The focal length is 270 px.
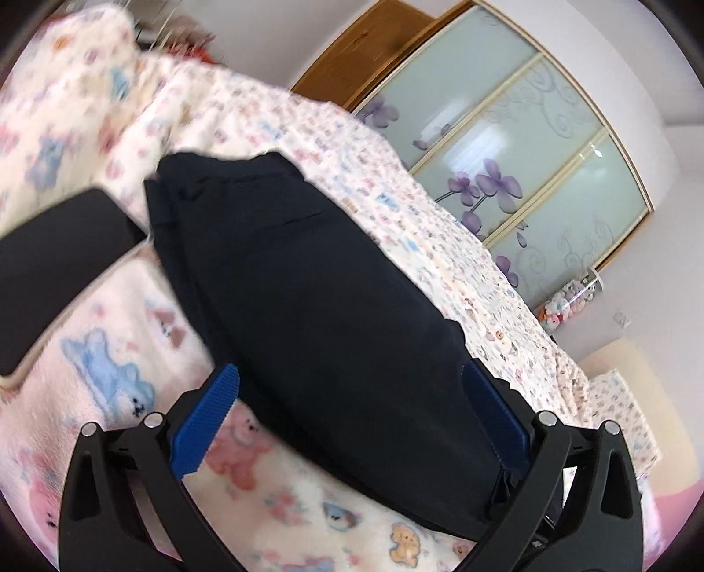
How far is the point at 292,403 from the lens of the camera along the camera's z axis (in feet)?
0.401

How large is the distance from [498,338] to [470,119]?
1.977m

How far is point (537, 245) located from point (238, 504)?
2461 mm

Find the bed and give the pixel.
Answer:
(440, 229)

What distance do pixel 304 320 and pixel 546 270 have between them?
2.474 metres

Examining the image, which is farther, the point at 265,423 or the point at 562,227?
the point at 562,227

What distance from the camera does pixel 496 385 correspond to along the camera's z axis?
0.272 ft

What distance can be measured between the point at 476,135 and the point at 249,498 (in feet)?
7.713

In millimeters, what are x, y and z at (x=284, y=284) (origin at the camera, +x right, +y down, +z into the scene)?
(-42, -2, 162)

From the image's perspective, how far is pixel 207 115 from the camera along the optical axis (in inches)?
9.50

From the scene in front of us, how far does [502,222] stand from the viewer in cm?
192.9

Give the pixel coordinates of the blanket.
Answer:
(110, 360)

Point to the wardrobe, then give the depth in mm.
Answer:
(519,145), 1637 mm

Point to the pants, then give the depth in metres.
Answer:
(317, 299), 0.176 metres

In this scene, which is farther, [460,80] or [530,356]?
[460,80]

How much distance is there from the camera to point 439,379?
0.738ft

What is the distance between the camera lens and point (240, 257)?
14.8 centimetres

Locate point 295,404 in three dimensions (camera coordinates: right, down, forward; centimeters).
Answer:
(-2.8, 5.8, 12.3)

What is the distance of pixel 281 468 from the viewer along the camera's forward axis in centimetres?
10.6

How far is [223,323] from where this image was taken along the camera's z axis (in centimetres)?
12.0

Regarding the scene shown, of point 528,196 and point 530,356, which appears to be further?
point 528,196
